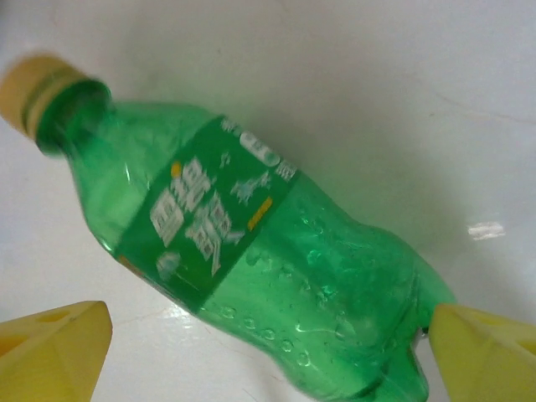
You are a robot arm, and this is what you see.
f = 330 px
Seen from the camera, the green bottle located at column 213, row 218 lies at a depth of 0.088 meters.
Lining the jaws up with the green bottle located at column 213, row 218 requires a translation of 0.016 meters left and 0.029 meters up.
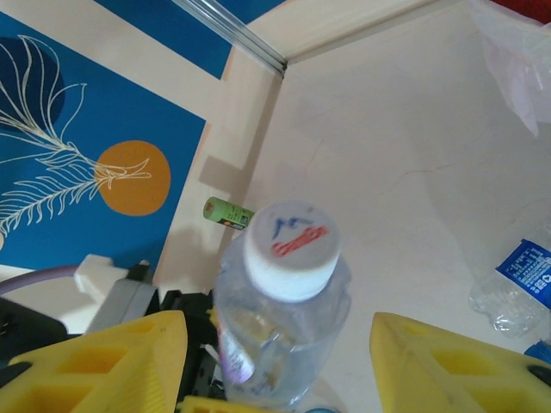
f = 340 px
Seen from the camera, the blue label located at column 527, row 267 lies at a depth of 0.314 meters.
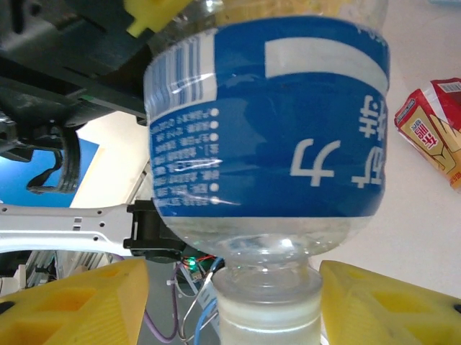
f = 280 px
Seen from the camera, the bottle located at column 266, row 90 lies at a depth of 0.056 meters.
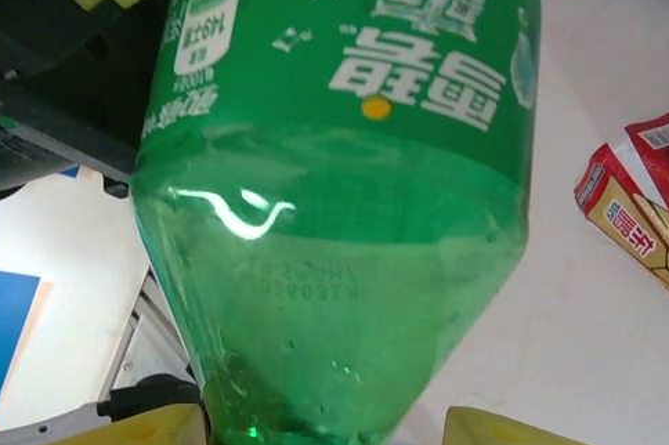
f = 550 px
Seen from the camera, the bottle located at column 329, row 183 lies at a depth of 0.064 meters.
